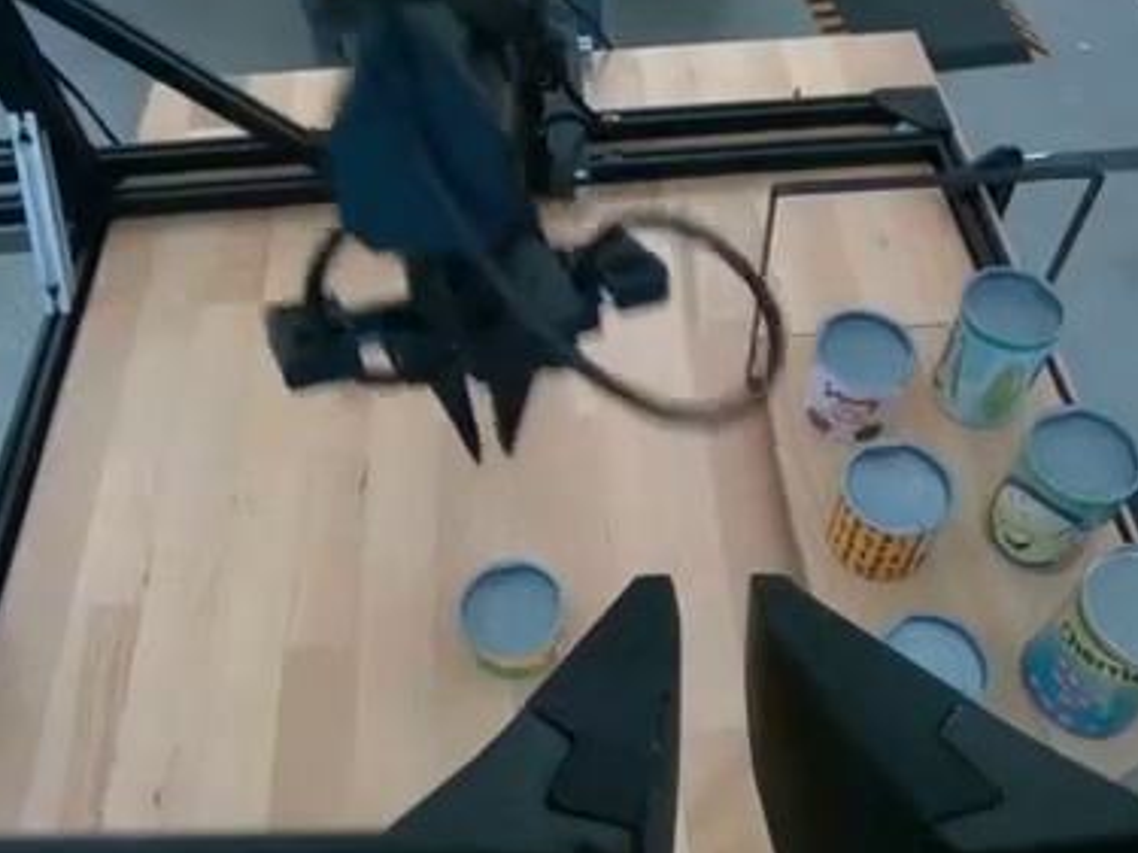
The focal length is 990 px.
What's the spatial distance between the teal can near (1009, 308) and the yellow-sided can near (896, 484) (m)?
The distance is about 0.141 m.
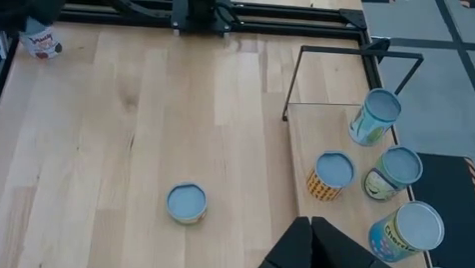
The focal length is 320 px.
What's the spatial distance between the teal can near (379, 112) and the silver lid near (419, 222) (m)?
The distance is about 0.192 m.
